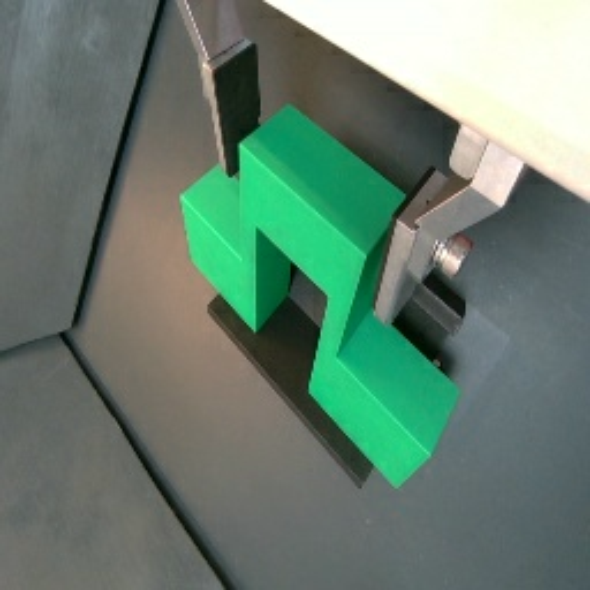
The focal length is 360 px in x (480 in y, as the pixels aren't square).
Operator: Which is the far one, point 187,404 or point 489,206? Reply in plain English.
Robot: Of point 187,404 and point 489,206, the more distant from the viewpoint is point 187,404.
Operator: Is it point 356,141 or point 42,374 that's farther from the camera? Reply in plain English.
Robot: In this photo, of point 356,141 and point 42,374, the more distant one is point 42,374.
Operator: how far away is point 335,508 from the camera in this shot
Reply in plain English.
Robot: Point 335,508 has a depth from the camera of 23.7 centimeters.
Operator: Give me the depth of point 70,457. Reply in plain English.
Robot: Along the camera's viewing axis, point 70,457 is 31.2 centimeters out.
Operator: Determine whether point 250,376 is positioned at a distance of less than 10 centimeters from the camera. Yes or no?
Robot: No.
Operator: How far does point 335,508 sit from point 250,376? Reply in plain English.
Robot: Measured in 3D, the distance from point 250,376 to point 335,508 is 8.8 centimeters.
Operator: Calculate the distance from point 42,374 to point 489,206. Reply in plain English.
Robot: Taking depth into account, point 42,374 and point 489,206 are 38.8 centimeters apart.
